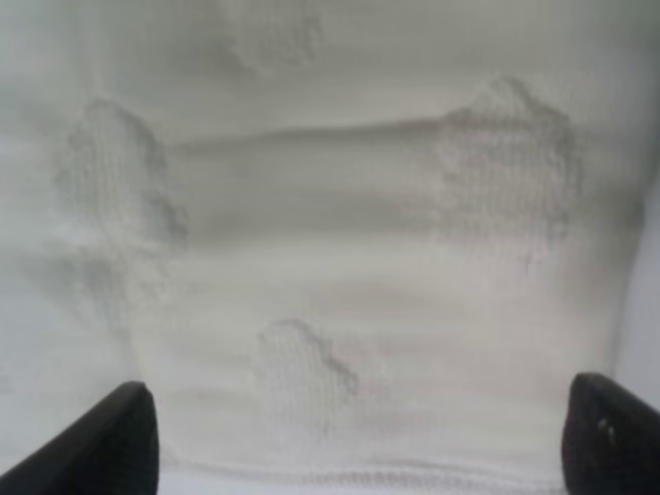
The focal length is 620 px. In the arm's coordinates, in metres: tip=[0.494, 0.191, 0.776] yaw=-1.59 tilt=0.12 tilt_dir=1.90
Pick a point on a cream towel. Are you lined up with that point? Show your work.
Cream towel: at (340, 237)
Where the gripper would land: (362, 326)
Error right in the picture ≈ -0.005 m
Error up in the picture ≈ 0.024 m
Picture right, in the arm's axes = (cos(yaw), sin(yaw)) = (cos(-1.59), sin(-1.59)) = (-0.019, -1.000)
Picture up, in the arm's axes = (-sin(yaw), cos(yaw)) = (1.000, -0.019)
Move = error right * picture right + error up * picture up = -0.005 * (-0.019, -1.000) + 0.024 * (1.000, -0.019) = (0.024, 0.005) m
New position = tip + move = (0.494, 0.191) + (0.024, 0.005) = (0.518, 0.196) m
Distance to move = sqrt(0.024^2 + 0.005^2) = 0.025 m
Lined up (within 0.02 m)? 0.025 >= 0.02, so no
